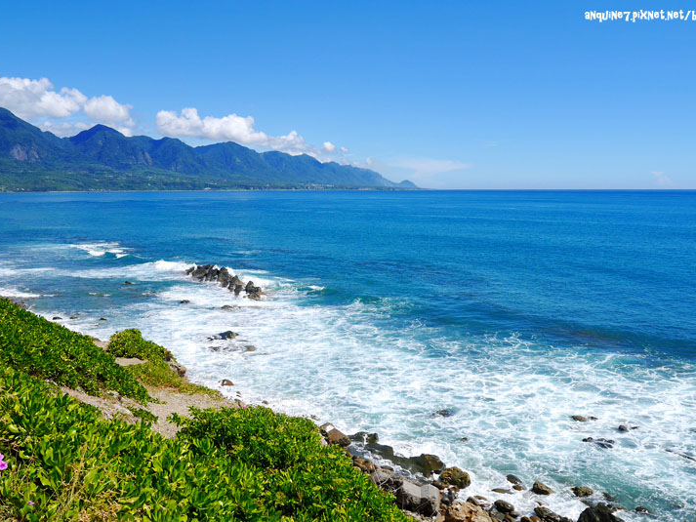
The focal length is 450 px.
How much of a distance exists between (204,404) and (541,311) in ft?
105

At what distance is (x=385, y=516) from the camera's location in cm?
1015

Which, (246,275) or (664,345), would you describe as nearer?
(664,345)

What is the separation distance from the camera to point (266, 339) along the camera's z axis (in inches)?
1406

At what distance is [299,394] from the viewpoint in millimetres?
26708

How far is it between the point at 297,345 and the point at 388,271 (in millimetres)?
26954

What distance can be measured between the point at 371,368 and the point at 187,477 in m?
23.6

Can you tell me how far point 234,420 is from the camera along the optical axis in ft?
42.7

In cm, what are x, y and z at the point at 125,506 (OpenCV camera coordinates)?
(-324, 358, 638)

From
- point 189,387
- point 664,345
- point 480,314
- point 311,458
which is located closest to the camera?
point 311,458

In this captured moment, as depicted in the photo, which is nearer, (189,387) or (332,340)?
(189,387)

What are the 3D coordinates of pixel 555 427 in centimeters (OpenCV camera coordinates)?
(1092, 880, 2371)

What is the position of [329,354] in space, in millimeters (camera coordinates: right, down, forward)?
(-1387, 6925, 32752)

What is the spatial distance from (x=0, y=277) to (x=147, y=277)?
1663 centimetres

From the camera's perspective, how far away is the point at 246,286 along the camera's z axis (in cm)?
4900

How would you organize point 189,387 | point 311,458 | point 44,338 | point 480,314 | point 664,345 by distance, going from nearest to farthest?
point 311,458 < point 44,338 < point 189,387 < point 664,345 < point 480,314

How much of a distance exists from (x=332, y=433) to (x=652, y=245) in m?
79.1

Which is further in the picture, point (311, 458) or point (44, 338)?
point (44, 338)

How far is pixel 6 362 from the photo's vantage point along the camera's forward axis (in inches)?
538

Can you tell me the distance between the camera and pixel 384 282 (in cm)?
5335

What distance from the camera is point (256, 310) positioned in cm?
4328

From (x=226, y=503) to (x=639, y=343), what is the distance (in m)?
36.5

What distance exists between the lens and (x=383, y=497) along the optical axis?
11.1 m
